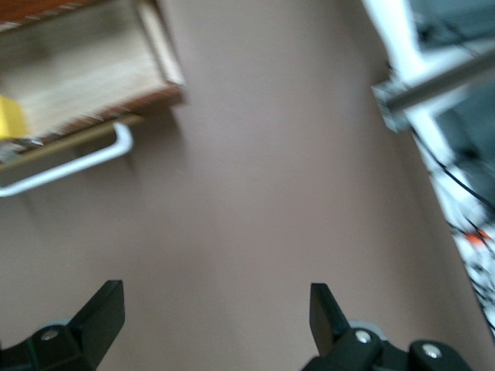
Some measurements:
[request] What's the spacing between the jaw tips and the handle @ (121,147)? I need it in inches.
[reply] 10.4 inches
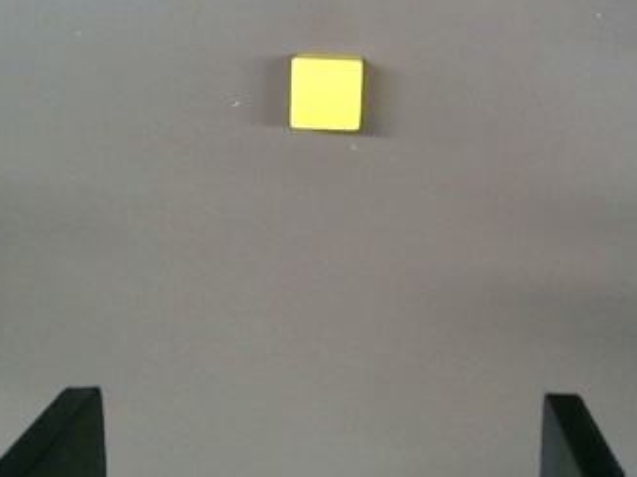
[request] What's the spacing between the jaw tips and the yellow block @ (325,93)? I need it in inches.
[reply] 14.8 inches
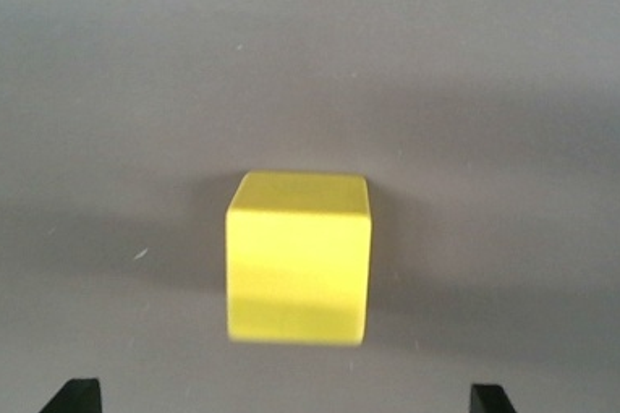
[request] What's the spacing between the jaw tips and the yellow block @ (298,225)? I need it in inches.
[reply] 2.5 inches
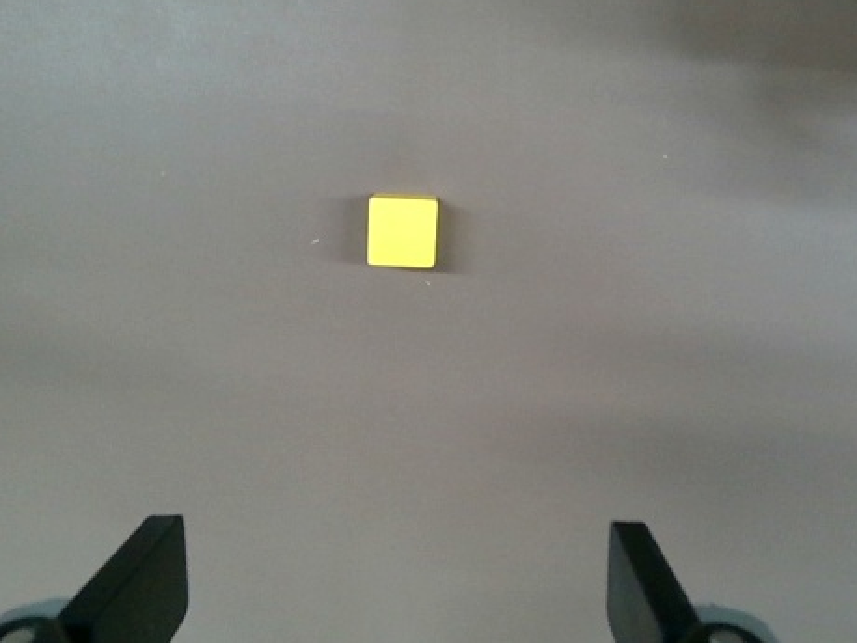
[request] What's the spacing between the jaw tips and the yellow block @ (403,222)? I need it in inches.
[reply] 14.8 inches
